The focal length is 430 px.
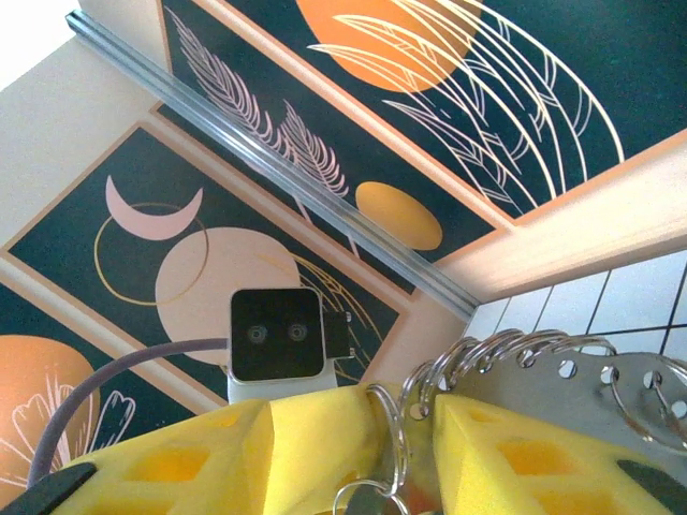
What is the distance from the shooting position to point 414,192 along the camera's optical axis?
0.676 metres

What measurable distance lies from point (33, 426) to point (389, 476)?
745 millimetres

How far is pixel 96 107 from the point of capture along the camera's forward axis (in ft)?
2.546

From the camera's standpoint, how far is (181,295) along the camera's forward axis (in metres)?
0.738

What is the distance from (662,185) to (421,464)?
1.524 feet

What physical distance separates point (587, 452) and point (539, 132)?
1.518ft

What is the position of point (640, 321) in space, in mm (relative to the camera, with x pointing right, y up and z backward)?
(307, -61, -434)

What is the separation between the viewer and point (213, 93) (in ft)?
2.520

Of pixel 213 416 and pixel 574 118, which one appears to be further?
pixel 574 118

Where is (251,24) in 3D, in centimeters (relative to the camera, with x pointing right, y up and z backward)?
(-12.4, 32.2, -56.9)

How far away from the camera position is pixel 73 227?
2.352ft

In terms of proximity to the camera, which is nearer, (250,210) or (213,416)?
(213,416)

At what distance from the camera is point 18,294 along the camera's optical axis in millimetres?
671

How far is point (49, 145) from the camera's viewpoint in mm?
739

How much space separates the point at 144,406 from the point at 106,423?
5.8cm

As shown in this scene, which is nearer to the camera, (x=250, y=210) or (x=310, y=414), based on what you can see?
(x=310, y=414)

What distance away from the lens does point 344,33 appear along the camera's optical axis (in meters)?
0.497
